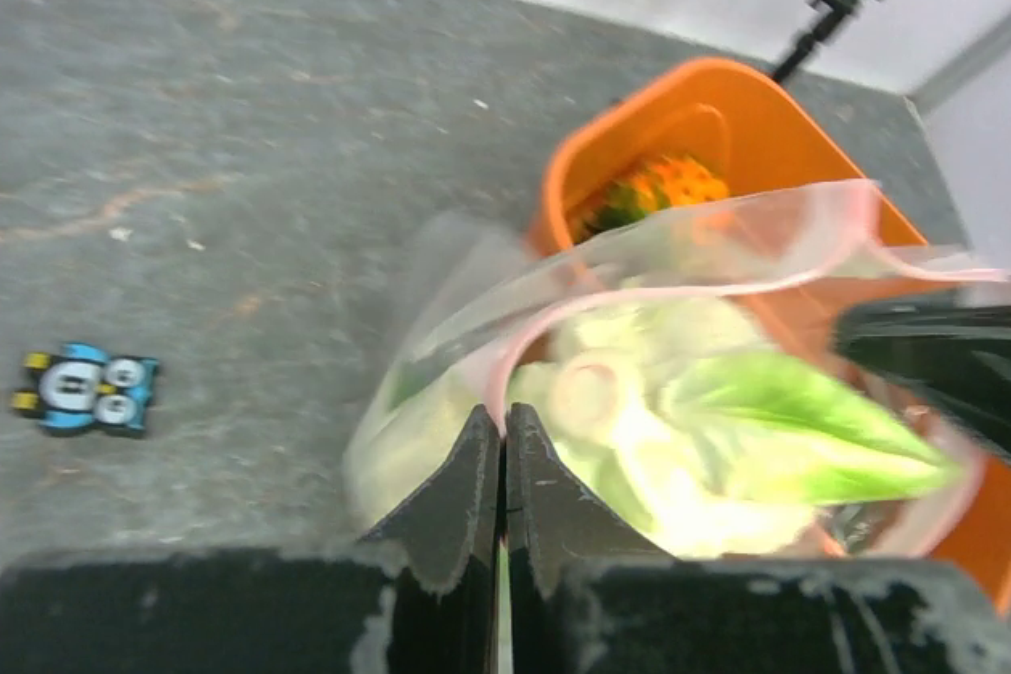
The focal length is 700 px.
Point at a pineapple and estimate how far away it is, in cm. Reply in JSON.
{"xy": [671, 180], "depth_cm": 51.9}
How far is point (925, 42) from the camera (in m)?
0.87
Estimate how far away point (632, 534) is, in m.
0.08
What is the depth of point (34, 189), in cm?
45.6
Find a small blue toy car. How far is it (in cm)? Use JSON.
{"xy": [89, 393], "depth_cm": 40.3}
